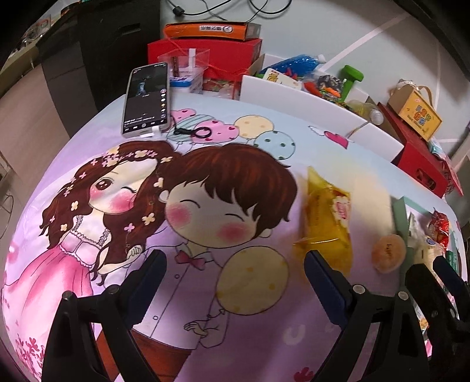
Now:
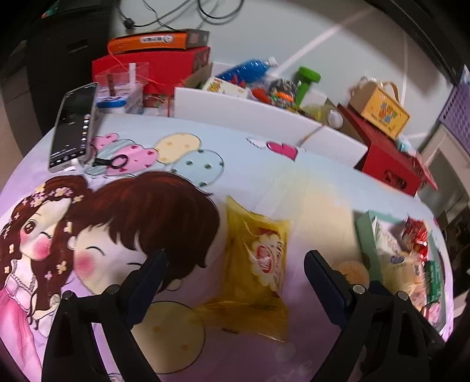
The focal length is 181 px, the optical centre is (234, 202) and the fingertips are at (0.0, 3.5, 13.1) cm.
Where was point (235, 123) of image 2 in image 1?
[295, 112]
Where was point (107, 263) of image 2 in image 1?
[203, 213]
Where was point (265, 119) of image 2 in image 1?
[319, 110]
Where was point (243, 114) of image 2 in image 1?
[300, 104]
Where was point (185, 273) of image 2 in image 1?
[274, 225]
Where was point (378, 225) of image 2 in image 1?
[409, 211]
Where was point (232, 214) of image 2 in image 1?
[312, 180]
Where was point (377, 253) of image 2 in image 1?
[408, 234]
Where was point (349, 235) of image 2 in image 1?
[387, 214]
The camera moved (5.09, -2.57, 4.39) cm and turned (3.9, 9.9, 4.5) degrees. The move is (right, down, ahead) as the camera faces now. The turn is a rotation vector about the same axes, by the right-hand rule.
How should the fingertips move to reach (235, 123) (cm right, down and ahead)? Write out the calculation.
Same point in image 1: (295, 112)
Lens distortion: too large to triangulate
Depth by eye ≈ 30.1 cm
Right of the camera ≈ 0.3 cm
Down from the camera ≈ -14.0 cm
Offset = (right, down, depth) − fingertips = (0.3, -14.0, 30.1) − (0.0, 3.5, 13.1) = (0.3, -17.5, 17.0) cm
Between the fingers? no
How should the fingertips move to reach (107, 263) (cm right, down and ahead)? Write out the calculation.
Same point in image 1: (203, 213)
Lens distortion: too large to triangulate
Depth by eye ≈ 11.9 cm
Right of the camera ≈ -10.7 cm
Down from the camera ≈ 5.1 cm
Offset = (right, down, depth) − fingertips = (-10.7, 5.1, 11.9) − (0.0, 3.5, 13.1) = (-10.7, 1.6, -1.2) cm
Between the fingers? no
